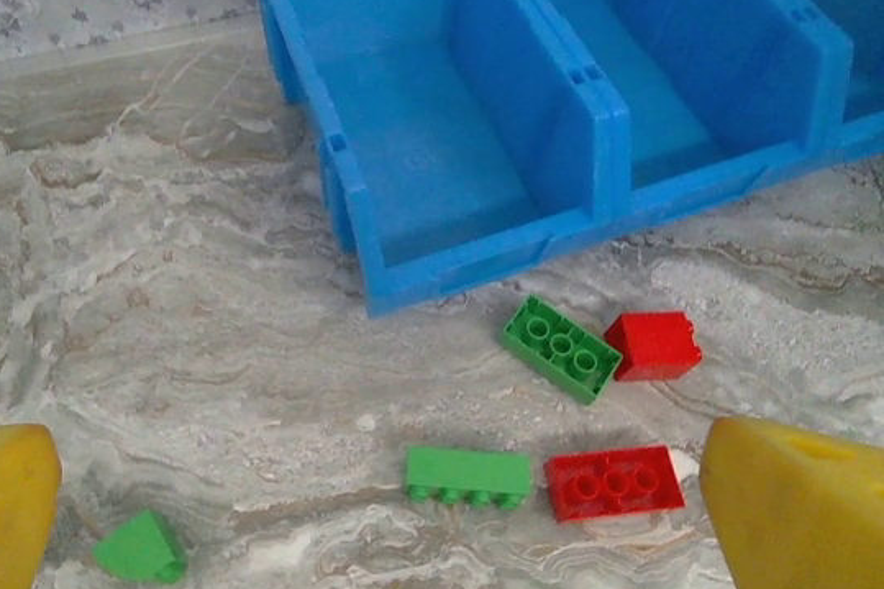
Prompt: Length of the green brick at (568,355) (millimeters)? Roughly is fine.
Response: around 65 mm

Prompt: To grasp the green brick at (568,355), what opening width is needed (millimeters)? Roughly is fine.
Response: around 35 mm

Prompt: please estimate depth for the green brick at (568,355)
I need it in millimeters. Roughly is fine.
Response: around 376 mm

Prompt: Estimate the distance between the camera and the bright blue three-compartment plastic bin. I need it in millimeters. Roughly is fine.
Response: around 394 mm

